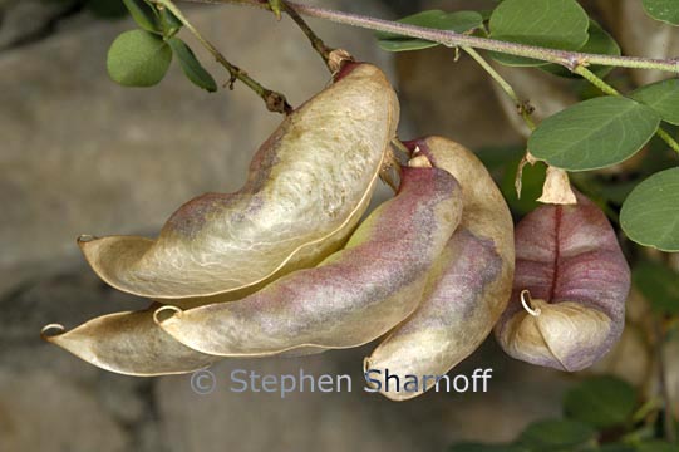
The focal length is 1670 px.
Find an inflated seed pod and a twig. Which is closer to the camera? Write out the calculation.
Inflated seed pod: at (270, 201), depth: about 24.4 cm
Twig: at (505, 87), depth: about 27.6 cm
Depths: 24.4 < 27.6
Answer: inflated seed pod
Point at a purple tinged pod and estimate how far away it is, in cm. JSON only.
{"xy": [565, 288], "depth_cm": 27.4}
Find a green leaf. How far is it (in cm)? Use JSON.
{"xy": [594, 133], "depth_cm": 27.0}
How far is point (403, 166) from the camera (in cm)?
26.7
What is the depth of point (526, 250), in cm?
28.1
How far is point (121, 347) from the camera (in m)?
0.262
